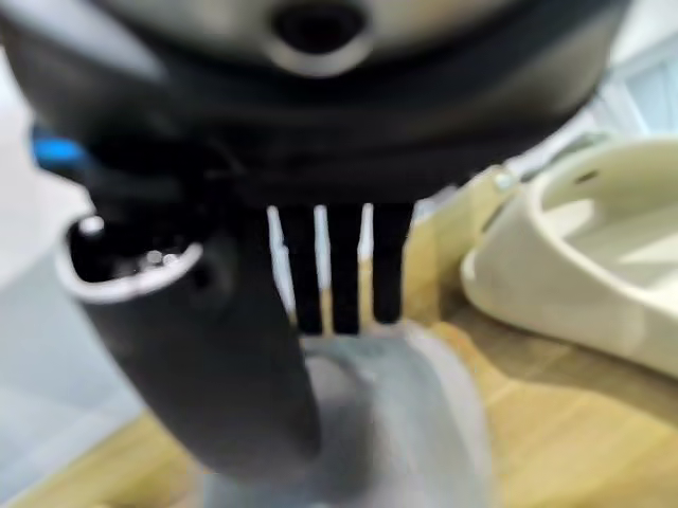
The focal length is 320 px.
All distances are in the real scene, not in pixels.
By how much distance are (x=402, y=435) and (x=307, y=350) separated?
42mm

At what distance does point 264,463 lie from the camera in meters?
0.085

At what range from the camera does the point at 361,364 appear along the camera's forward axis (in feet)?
0.360

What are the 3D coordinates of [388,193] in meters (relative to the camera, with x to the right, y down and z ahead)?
(0.011, -0.015, 0.064)

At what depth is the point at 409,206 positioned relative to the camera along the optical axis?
0.354 feet

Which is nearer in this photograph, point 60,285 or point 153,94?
point 153,94

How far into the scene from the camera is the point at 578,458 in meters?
0.099

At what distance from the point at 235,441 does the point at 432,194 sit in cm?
7.5

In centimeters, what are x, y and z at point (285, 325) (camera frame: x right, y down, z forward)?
(-1.2, 1.5, 7.7)

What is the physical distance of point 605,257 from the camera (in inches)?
4.29

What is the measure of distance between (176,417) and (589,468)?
4.70 inches

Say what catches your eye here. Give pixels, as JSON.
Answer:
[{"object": "cream slipper", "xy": [593, 259]}]

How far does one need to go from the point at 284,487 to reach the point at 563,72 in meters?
0.114

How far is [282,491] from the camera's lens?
91 millimetres

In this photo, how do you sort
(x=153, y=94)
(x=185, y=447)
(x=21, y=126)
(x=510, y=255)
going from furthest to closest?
1. (x=21, y=126)
2. (x=510, y=255)
3. (x=185, y=447)
4. (x=153, y=94)

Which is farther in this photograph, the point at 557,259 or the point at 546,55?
the point at 557,259

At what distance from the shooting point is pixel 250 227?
0.216 feet

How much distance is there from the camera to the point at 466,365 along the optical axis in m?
0.163
